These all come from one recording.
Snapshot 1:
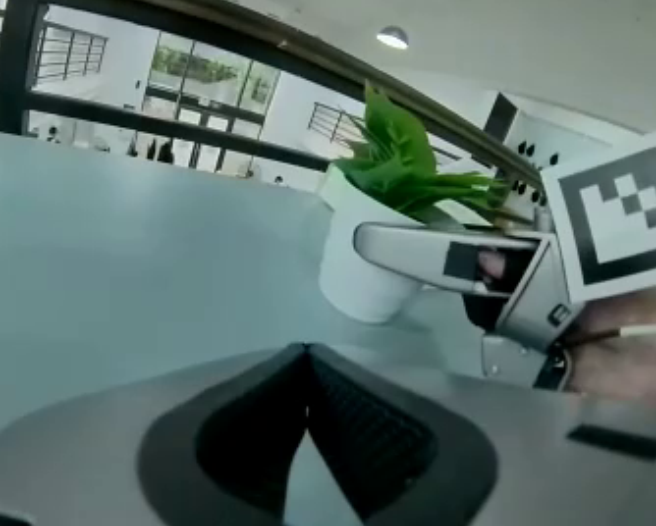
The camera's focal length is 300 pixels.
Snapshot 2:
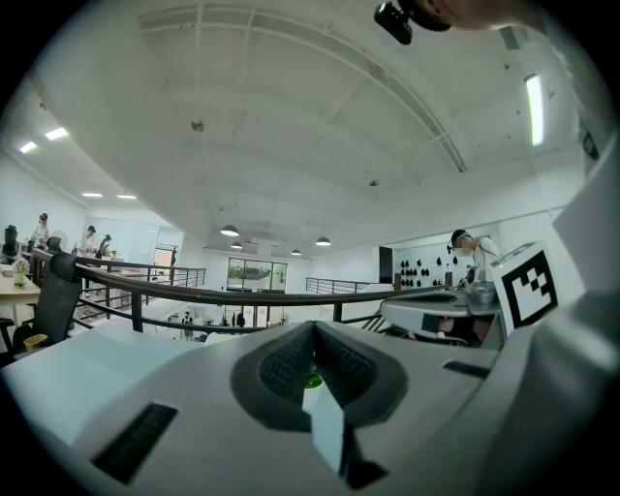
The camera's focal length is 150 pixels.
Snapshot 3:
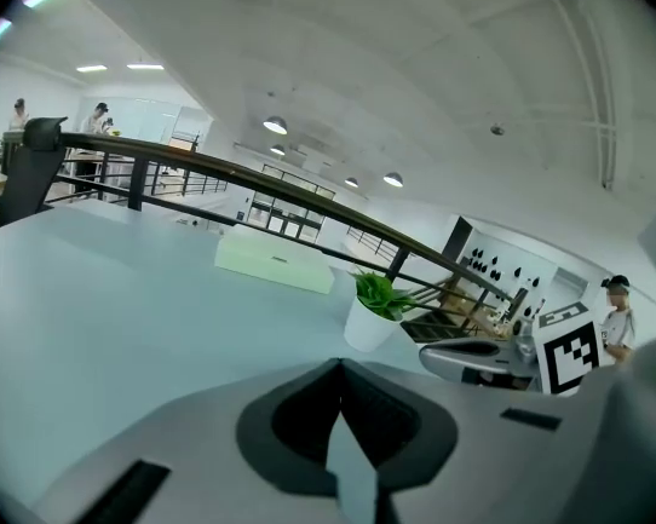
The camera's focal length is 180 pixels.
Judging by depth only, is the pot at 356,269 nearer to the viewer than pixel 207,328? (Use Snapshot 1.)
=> no
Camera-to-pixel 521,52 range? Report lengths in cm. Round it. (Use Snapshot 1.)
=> about 312 centimeters
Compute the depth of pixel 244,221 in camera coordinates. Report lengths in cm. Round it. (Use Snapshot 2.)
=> about 576 centimeters
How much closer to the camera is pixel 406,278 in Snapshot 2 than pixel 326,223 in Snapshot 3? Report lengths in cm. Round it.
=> 331 centimeters
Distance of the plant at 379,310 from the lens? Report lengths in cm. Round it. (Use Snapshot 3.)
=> about 32 centimeters
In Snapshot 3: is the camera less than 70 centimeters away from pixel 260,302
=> yes
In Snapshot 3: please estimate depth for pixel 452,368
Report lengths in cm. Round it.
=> about 17 centimeters
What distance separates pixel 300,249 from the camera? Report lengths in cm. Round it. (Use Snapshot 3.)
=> about 61 centimeters
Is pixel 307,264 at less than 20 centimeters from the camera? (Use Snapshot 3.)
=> no
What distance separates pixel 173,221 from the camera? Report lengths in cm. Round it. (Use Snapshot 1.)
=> about 26 centimeters
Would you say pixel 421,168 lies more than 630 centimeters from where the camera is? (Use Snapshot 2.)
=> no
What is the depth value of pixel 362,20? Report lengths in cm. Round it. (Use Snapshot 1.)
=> about 487 centimeters
